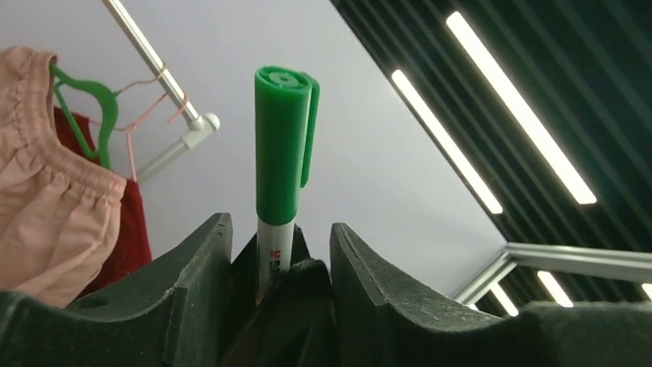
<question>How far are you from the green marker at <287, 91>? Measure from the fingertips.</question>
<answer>7.3 cm.</answer>
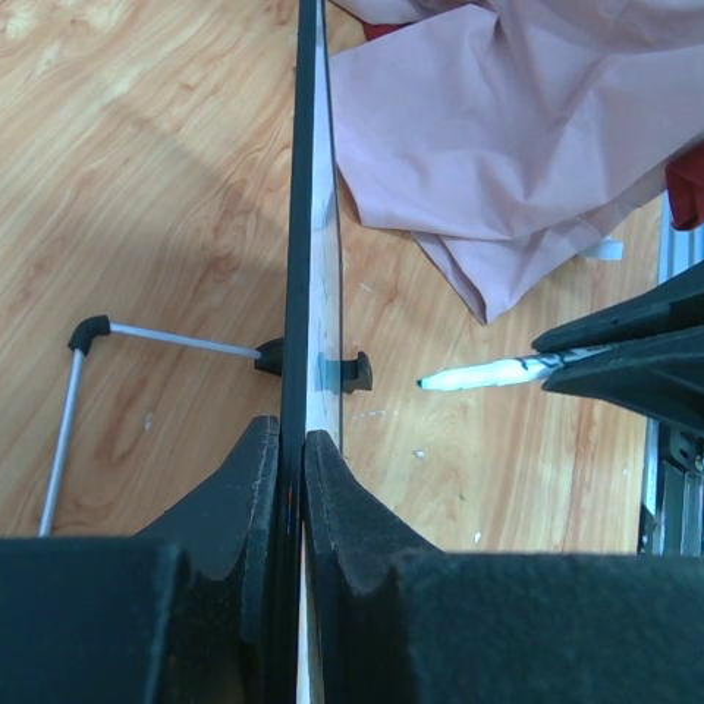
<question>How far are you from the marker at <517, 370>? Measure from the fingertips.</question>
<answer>12.5 cm.</answer>
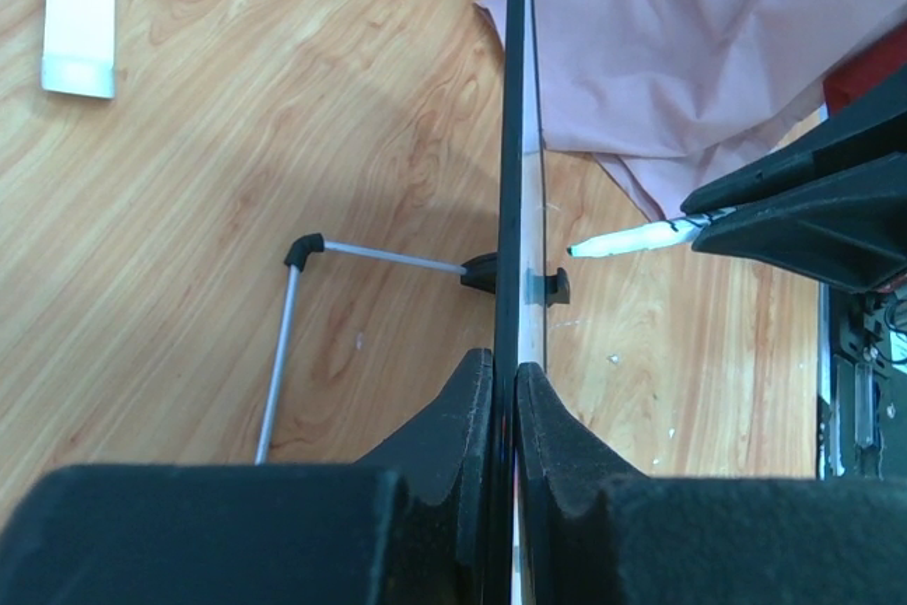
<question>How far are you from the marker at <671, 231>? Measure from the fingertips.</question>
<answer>10.7 cm.</answer>
